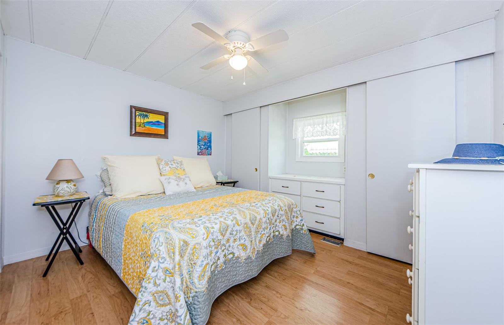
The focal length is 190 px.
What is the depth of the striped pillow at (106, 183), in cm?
239.1
